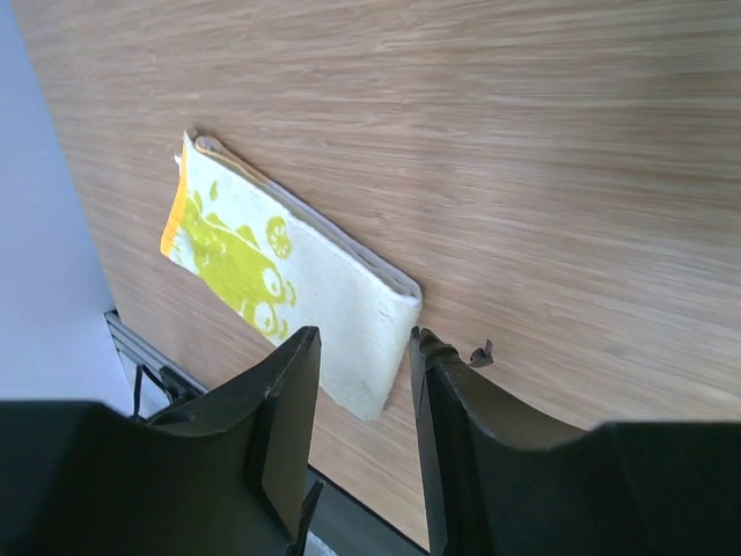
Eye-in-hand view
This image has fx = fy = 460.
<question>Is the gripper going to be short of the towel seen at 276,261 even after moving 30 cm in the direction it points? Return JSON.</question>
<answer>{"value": false}</answer>
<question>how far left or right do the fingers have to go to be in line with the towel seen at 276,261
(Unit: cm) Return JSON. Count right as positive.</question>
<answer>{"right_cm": -6.9}</answer>
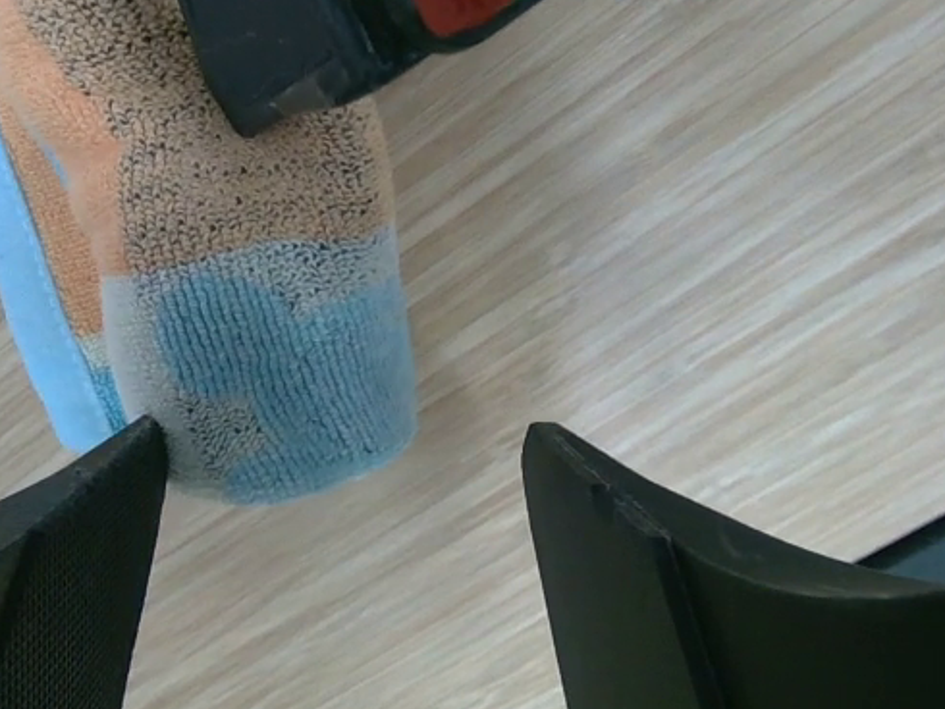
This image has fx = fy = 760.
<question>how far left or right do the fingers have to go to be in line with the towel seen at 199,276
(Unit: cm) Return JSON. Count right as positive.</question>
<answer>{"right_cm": -2.5}</answer>
